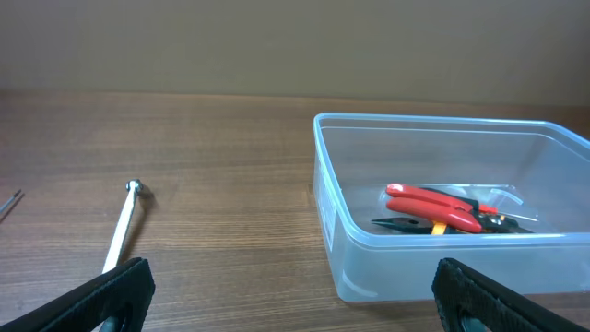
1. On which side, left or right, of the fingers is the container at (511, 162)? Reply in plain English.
To grasp the container, the jaws have to slide right.
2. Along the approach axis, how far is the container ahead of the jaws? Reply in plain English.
The axial distance from the jaws to the container is 28 cm.
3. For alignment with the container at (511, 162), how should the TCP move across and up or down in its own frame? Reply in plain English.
To line the gripper up with the container at (511, 162) in its own frame, it should move 28 cm right and 10 cm down.
